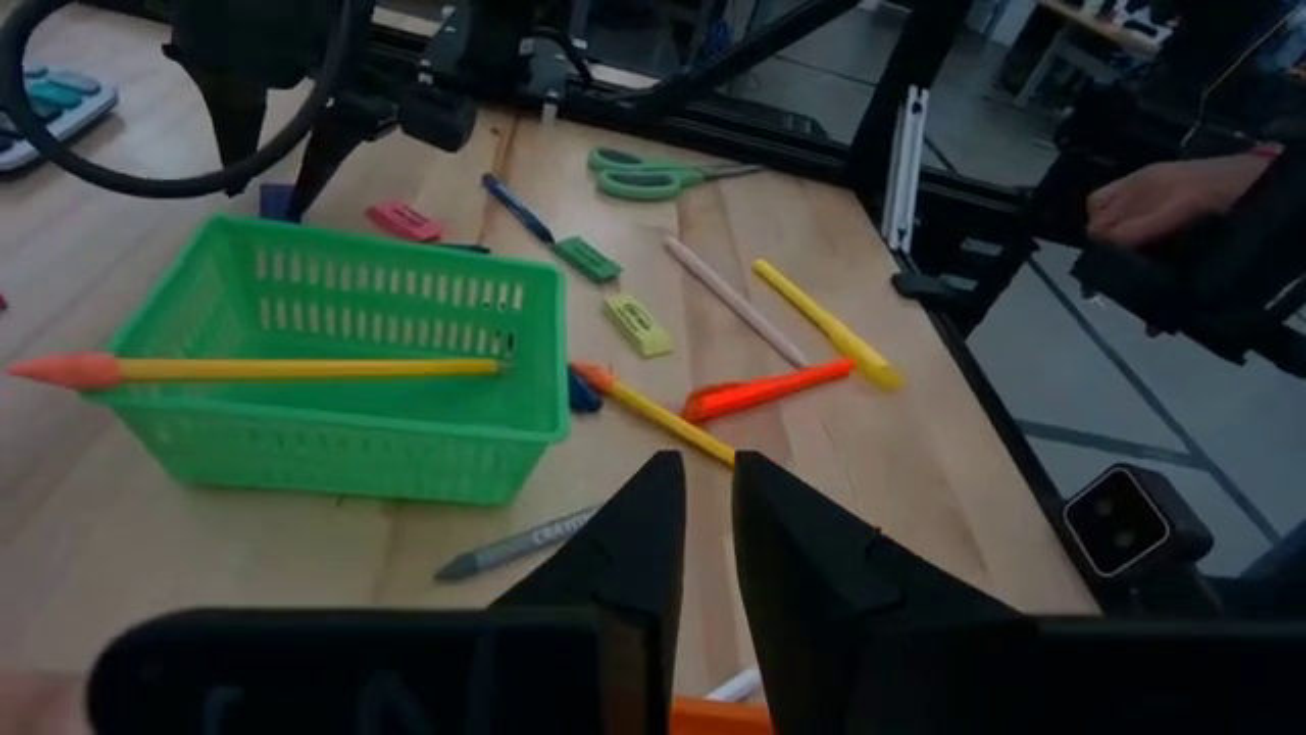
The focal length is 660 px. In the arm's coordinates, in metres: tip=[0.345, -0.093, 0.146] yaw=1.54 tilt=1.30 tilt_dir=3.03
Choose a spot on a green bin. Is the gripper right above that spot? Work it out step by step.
Green bin: at (337, 454)
Where the gripper would land: below the image
Error right in the image ≈ -0.096 m
Error up in the image ≈ 0.092 m
Image right, in the arm's axes = (cos(yaw), sin(yaw)) = (cos(1.54), sin(1.54)) = (0.031, 1.000)
Image up, in the arm's axes = (-sin(yaw), cos(yaw)) = (-1.000, 0.031)
Move = error right · image right + error up · image up = -0.096 · (0.031, 1.000) + 0.092 · (-1.000, 0.031) = (-0.095, -0.093) m
Goal = tip + move = (0.345, -0.093) + (-0.095, -0.093) = (0.250, -0.186) m
Distance to move = √((-0.095)² + (-0.093)²) = 0.133 m
Lined up (within 0.02 m)? 0.133 ≥ 0.02, so no
